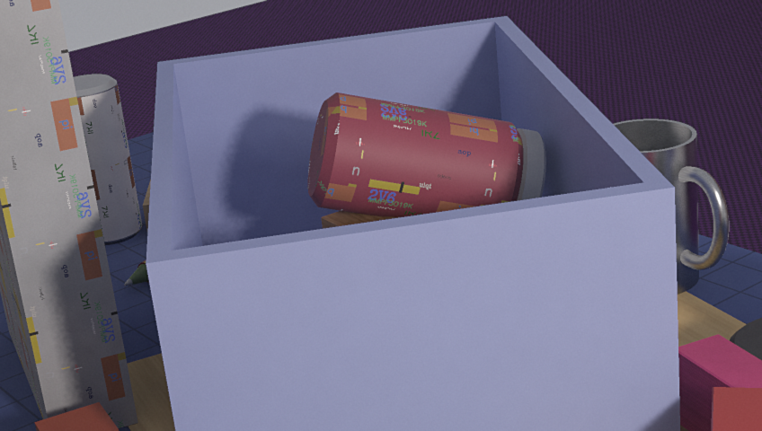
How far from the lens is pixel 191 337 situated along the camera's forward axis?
0.680m

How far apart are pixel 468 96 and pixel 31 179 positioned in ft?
1.216

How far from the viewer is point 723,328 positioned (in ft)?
2.977

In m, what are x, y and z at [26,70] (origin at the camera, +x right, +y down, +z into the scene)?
(-0.197, -0.080, 0.773)

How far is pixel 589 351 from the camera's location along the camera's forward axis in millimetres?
713

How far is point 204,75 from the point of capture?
3.317 ft

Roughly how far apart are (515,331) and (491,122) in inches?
8.40

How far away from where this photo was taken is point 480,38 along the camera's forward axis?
102.9 centimetres

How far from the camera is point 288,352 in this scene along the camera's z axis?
0.690 metres

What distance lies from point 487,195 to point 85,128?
39.4 centimetres

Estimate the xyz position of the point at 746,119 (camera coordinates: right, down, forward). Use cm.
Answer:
(102.1, -26.7, 389.4)

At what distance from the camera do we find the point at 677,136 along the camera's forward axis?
0.971 m

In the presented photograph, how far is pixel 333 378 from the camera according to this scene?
0.698 meters

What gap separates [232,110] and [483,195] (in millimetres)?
245

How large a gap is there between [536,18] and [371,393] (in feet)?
15.060

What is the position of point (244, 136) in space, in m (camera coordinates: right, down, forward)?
(-0.101, -0.059, 1.031)

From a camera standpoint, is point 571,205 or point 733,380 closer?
point 571,205

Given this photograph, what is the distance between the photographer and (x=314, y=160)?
0.884 metres

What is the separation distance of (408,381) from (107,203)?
500mm

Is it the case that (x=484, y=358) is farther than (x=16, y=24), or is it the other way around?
(x=16, y=24)
